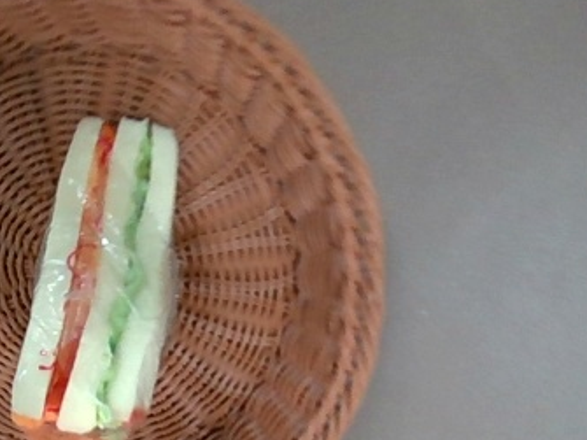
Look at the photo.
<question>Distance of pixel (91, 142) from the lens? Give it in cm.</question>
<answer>30.1</answer>
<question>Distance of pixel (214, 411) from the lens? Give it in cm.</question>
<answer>34.7</answer>
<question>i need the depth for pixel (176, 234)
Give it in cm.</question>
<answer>33.3</answer>
